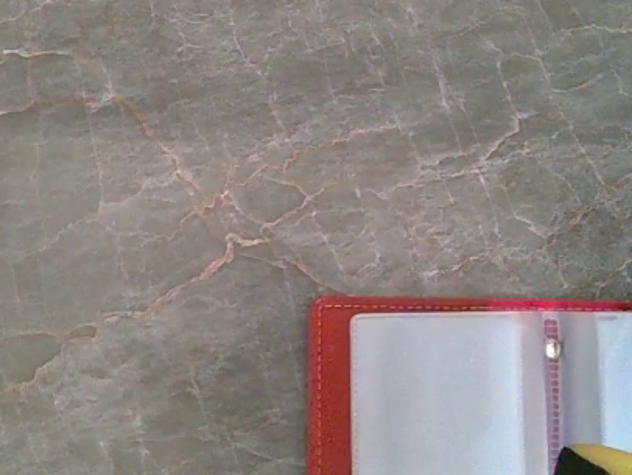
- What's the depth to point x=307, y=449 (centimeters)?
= 20
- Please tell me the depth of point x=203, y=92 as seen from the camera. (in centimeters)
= 21
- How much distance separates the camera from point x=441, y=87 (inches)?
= 9
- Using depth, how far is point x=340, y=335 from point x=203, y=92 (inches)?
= 4
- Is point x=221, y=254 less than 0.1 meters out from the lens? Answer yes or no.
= no
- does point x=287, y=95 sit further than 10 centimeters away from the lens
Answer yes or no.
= yes
